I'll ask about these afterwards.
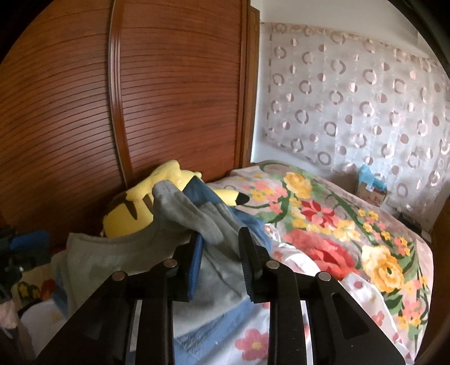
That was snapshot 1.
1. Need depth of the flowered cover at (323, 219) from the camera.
~0.747 metres
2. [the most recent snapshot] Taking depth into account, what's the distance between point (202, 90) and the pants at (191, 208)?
~0.745 metres
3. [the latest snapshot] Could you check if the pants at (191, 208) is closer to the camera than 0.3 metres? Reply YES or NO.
YES
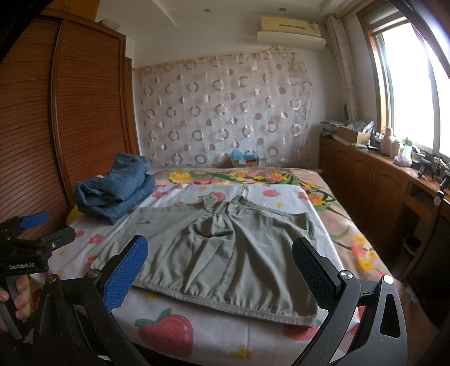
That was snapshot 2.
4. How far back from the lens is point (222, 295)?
~0.202 metres
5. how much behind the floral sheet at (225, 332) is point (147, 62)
~1.639 metres
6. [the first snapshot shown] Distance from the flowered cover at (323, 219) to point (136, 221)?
~0.817 metres
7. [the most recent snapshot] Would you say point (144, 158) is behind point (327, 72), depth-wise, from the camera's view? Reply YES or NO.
NO
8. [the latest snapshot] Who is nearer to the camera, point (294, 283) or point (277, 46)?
point (294, 283)
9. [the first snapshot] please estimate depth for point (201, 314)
~0.117 metres
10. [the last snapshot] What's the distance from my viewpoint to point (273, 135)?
~2.000 metres
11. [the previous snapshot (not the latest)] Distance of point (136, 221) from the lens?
~0.432 metres
